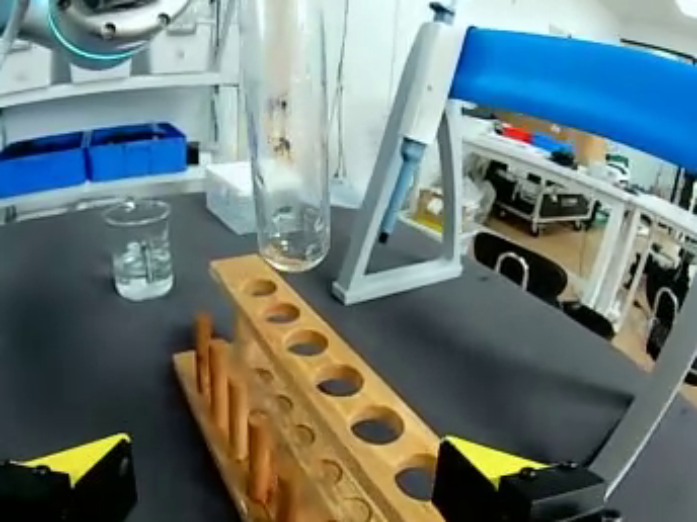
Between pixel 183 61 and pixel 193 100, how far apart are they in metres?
0.636

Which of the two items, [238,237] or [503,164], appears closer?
[238,237]

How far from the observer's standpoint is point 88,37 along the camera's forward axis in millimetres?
196

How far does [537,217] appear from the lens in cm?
302.3

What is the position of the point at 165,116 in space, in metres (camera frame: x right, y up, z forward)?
(-0.957, 0.799, 2.056)

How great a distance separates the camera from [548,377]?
1.100 ft

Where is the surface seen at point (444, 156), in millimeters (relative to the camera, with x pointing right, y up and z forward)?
(100, 106, 421)

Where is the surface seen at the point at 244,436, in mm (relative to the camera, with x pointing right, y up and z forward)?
(-53, -92, 205)

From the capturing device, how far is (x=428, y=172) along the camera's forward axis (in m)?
3.294

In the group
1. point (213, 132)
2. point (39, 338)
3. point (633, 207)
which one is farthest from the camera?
point (213, 132)

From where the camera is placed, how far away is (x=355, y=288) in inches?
16.20

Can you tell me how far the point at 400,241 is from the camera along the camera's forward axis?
57.0cm

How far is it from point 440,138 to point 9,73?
1.604 metres

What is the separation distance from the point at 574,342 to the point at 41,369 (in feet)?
1.600

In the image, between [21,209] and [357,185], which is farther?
[357,185]

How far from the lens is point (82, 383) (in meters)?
0.261

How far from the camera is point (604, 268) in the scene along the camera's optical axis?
1.614 meters

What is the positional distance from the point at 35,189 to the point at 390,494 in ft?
5.815

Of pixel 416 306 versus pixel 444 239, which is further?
pixel 444 239

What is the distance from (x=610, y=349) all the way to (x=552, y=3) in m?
4.468

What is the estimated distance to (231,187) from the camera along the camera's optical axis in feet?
1.716

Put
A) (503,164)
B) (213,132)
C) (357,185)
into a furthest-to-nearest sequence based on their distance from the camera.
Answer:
(503,164) → (357,185) → (213,132)

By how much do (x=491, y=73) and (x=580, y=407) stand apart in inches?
10.68
